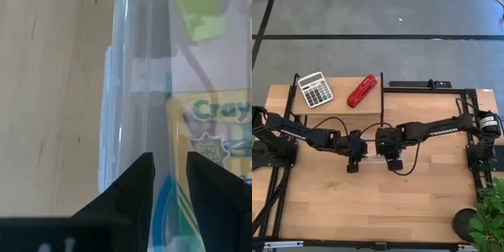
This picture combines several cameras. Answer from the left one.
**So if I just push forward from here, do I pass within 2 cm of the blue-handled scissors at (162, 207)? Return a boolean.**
False

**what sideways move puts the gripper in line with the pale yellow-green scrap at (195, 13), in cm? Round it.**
Right: 2 cm

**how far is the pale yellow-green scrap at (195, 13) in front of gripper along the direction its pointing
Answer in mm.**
72 mm

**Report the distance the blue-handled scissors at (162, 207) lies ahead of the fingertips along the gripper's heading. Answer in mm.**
23 mm

